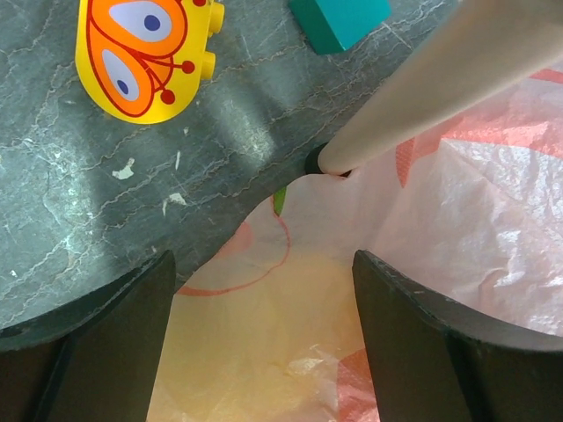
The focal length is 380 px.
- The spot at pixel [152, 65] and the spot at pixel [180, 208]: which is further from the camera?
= spot at pixel [180, 208]
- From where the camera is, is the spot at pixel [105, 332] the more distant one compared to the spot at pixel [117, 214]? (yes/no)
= no
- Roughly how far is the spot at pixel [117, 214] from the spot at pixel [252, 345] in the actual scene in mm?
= 80
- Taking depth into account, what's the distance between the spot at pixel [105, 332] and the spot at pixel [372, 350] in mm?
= 81
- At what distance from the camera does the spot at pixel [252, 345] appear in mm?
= 154
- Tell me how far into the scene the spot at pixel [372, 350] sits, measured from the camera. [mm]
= 123
